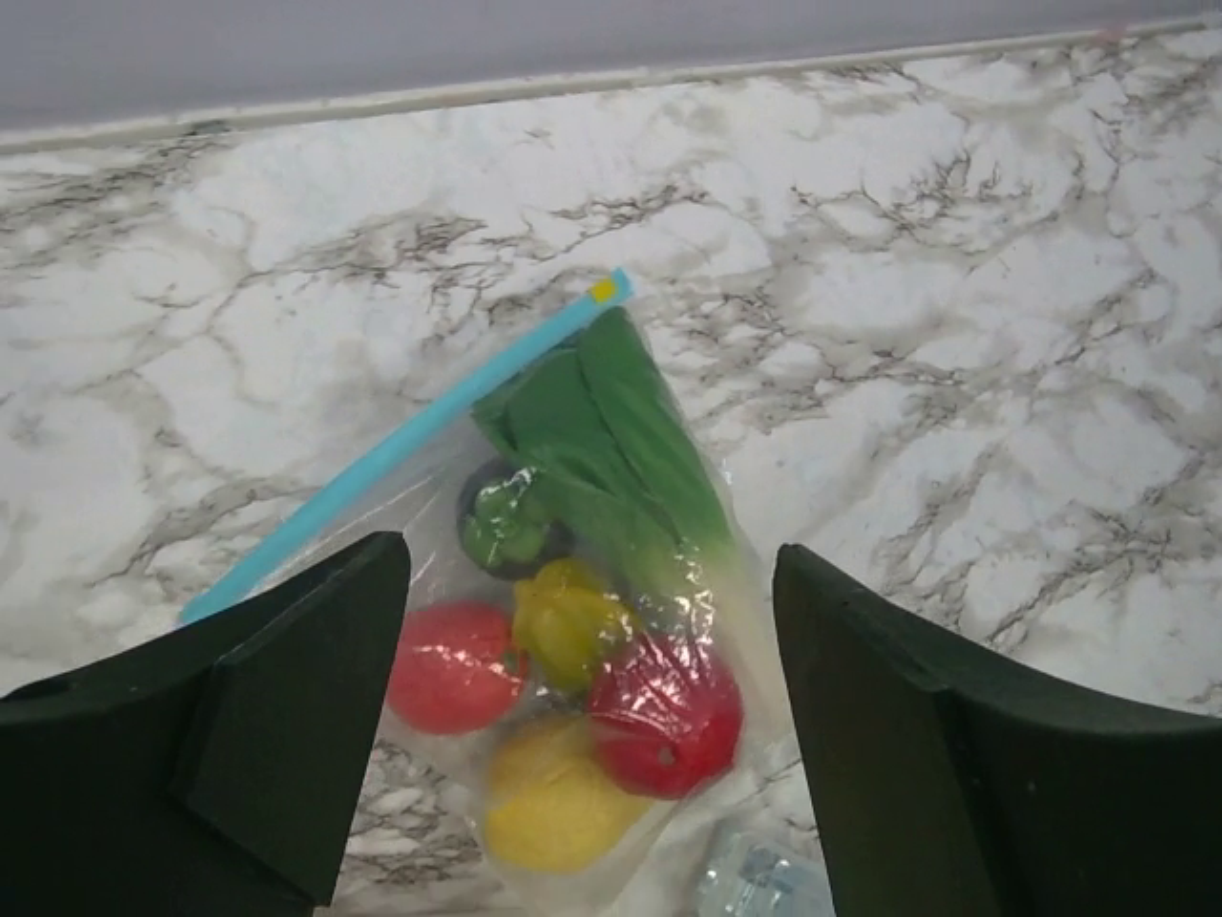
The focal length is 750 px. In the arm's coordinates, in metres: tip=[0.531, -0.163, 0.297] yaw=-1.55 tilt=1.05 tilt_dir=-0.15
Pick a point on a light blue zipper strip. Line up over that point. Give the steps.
Light blue zipper strip: at (325, 507)
Where the gripper would land: (467, 576)
Error right in the picture ≈ -0.072 m
Error up in the picture ≈ 0.036 m
Picture right, in the arm's axes = (cos(yaw), sin(yaw)) = (cos(-1.55), sin(-1.55)) = (0.021, -1.000)
Picture up, in the arm's axes = (-sin(yaw), cos(yaw)) = (1.000, 0.021)
Move = error right × picture right + error up × picture up = -0.072 × (0.021, -1.000) + 0.036 × (1.000, 0.021) = (0.034, 0.073) m
Target = tip + move = (0.531, -0.163) + (0.034, 0.073) = (0.565, -0.090) m
Length of the move = √(0.034² + 0.073²) = 0.081 m
Lined up already (within 0.02 m)? 0.081 ≥ 0.02, so no
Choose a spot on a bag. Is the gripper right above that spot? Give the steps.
Bag: at (587, 673)
Where the gripper would land: (467, 576)
Error right in the picture ≈ 0.050 m
Error up in the picture ≈ -0.044 m
Picture right, in the arm's axes = (cos(yaw), sin(yaw)) = (cos(-1.55), sin(-1.55)) = (0.021, -1.000)
Picture up, in the arm's axes = (-sin(yaw), cos(yaw)) = (1.000, 0.021)
Move = error right × picture right + error up × picture up = 0.050 × (0.021, -1.000) + (-0.044) × (1.000, 0.021) = (-0.043, -0.051) m
Target = tip + move = (0.531, -0.163) + (-0.043, -0.051) = (0.488, -0.214) m
Length of the move = √((-0.043)² + (-0.051)²) = 0.067 m
Lined up (within 0.02 m)? 0.067 ≥ 0.02, so no
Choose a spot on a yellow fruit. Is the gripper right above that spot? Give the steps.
Yellow fruit: at (554, 816)
Where the gripper would land: (467, 576)
Error right in the picture ≈ 0.038 m
Error up in the picture ≈ -0.109 m
Picture right, in the arm's axes = (cos(yaw), sin(yaw)) = (cos(-1.55), sin(-1.55)) = (0.021, -1.000)
Picture up, in the arm's axes = (-sin(yaw), cos(yaw)) = (1.000, 0.021)
Move = error right × picture right + error up × picture up = 0.038 × (0.021, -1.000) + (-0.109) × (1.000, 0.021) = (-0.108, -0.040) m
Target = tip + move = (0.531, -0.163) + (-0.108, -0.040) = (0.423, -0.203) m
Length of the move = √((-0.108)² + (-0.040)²) = 0.115 m
Lined up (within 0.02 m)? 0.115 ≥ 0.02, so no
